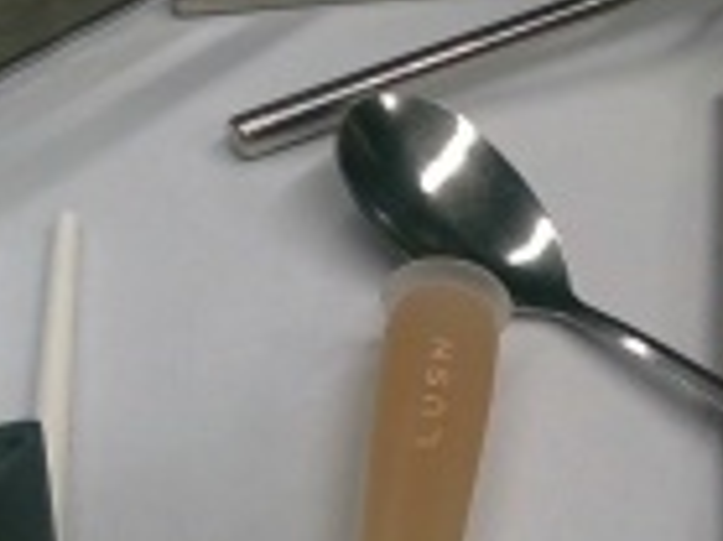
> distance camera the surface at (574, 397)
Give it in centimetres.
18.7 centimetres.
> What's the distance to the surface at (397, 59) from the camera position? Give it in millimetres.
250 millimetres.
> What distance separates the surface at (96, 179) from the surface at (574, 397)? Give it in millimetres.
96 millimetres.
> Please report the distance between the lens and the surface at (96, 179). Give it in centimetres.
21.5 centimetres.
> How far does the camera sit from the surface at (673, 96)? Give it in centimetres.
25.9 centimetres.
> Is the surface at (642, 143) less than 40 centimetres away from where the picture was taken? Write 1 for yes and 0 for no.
1
